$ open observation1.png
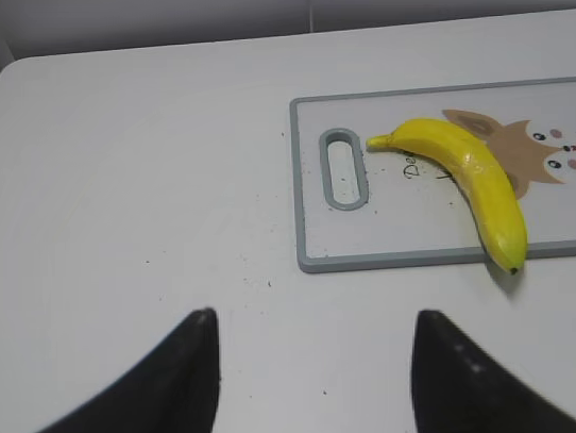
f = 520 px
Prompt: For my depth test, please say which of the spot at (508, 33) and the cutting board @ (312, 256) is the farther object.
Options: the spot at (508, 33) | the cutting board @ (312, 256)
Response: the spot at (508, 33)

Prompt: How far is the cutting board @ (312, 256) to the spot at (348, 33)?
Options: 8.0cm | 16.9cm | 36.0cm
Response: 36.0cm

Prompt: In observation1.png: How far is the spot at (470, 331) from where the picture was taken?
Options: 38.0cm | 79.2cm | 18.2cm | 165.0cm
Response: 38.0cm

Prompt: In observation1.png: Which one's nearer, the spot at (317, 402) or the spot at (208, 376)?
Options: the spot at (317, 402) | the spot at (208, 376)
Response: the spot at (208, 376)

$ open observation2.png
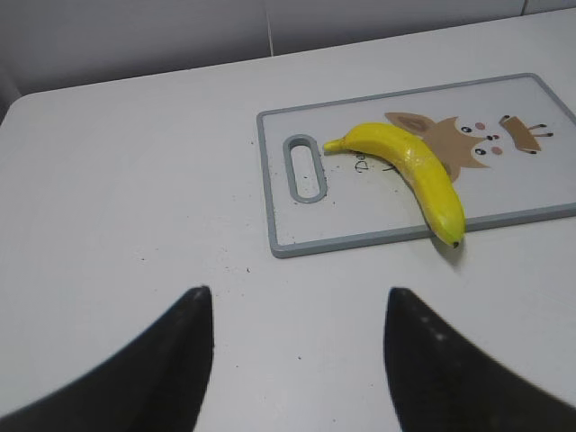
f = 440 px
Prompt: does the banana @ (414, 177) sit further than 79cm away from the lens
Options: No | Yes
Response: No

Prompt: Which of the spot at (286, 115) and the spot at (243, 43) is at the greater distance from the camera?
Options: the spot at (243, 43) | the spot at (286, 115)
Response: the spot at (243, 43)

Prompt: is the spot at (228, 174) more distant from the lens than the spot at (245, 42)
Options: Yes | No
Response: No

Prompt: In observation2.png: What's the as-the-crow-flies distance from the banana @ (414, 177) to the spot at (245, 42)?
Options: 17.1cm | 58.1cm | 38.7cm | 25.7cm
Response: 38.7cm

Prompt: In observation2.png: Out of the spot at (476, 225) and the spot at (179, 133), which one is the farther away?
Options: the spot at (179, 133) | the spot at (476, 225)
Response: the spot at (179, 133)

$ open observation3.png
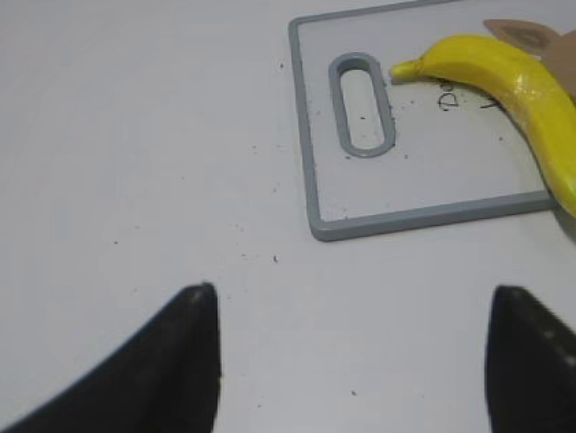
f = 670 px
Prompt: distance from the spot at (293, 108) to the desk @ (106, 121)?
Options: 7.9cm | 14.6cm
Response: 14.6cm

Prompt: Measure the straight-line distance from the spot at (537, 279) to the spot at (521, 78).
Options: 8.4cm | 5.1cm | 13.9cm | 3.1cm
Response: 13.9cm

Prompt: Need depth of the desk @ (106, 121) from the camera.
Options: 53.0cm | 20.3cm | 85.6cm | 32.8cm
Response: 53.0cm

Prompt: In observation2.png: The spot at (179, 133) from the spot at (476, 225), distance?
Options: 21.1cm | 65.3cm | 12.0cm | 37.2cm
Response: 37.2cm

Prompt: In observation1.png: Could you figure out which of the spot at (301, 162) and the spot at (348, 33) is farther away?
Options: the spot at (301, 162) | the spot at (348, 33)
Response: the spot at (348, 33)

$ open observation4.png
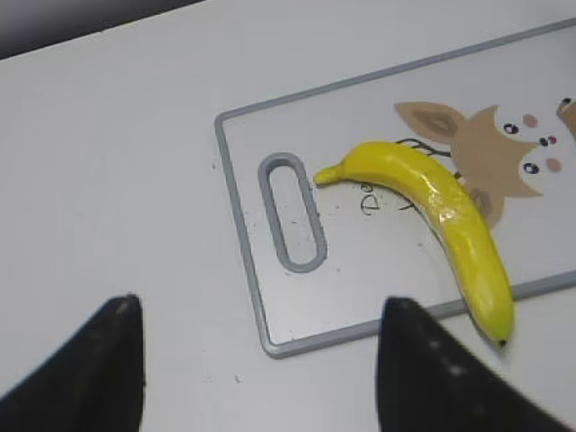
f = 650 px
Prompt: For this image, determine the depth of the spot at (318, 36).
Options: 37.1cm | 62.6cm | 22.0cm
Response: 62.6cm

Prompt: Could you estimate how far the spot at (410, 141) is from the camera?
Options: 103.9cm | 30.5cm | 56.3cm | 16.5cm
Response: 56.3cm

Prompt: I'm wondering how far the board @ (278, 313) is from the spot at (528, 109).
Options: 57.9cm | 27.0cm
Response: 27.0cm

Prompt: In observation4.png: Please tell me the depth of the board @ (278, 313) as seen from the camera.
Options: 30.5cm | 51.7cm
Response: 51.7cm

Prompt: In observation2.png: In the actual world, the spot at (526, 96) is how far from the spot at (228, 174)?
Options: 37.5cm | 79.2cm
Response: 37.5cm

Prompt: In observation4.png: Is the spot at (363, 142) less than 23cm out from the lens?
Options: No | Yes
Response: No

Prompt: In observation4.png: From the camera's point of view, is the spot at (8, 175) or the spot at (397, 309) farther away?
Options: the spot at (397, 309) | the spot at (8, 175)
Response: the spot at (8, 175)

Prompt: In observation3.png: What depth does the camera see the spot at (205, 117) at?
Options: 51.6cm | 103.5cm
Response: 51.6cm

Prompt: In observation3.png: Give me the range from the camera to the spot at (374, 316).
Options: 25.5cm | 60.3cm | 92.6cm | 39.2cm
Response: 39.2cm

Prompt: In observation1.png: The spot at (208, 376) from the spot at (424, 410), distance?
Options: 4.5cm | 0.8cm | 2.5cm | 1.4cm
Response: 4.5cm

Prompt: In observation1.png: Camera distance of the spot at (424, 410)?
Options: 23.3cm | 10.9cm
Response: 10.9cm

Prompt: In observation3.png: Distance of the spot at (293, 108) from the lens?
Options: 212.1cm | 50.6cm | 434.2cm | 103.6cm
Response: 50.6cm

